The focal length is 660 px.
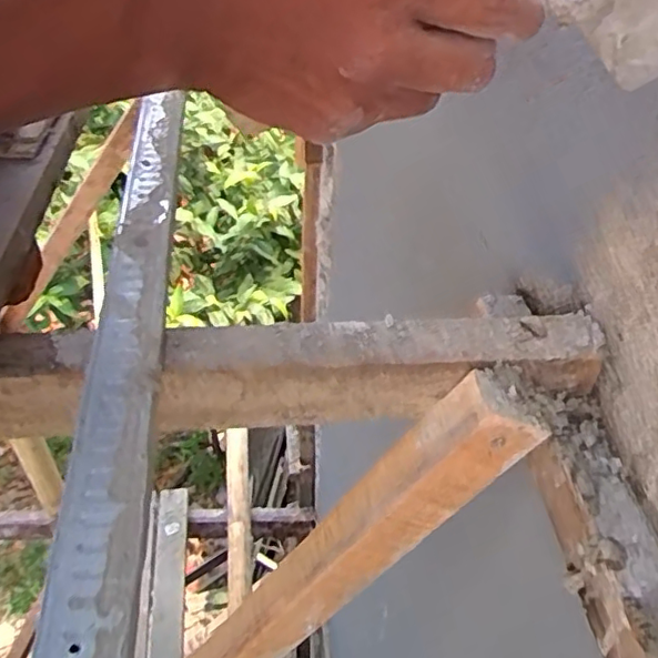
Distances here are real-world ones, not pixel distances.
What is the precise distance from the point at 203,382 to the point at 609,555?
0.821 feet

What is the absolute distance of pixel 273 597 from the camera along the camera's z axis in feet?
1.809

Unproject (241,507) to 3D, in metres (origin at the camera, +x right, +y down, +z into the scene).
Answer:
(-0.313, 0.637, 2.366)

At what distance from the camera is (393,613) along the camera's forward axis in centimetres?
114.8

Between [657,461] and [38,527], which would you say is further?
[38,527]

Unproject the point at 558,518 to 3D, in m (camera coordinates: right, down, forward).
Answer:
(0.143, 0.119, 0.416)

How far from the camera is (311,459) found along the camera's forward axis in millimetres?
2239

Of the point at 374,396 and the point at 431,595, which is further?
the point at 431,595

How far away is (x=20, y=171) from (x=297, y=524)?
213.2 cm

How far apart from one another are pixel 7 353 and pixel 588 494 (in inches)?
13.98

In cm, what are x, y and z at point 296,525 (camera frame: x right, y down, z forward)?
(-11.9, 72.3, 244.7)

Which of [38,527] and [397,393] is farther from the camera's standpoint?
[38,527]

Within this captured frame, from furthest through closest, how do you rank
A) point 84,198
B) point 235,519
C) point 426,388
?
1. point 235,519
2. point 84,198
3. point 426,388

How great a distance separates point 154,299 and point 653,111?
0.983 ft

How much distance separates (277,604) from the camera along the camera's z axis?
0.543m

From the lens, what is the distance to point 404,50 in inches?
9.75

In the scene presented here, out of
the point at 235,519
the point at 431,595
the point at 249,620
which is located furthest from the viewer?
the point at 235,519

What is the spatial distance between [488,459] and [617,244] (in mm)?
151

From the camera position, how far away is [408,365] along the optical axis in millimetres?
400

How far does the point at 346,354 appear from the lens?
400 mm

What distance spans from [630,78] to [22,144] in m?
0.431

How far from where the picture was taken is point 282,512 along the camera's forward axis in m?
2.428

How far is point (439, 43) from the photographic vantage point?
10.04 inches
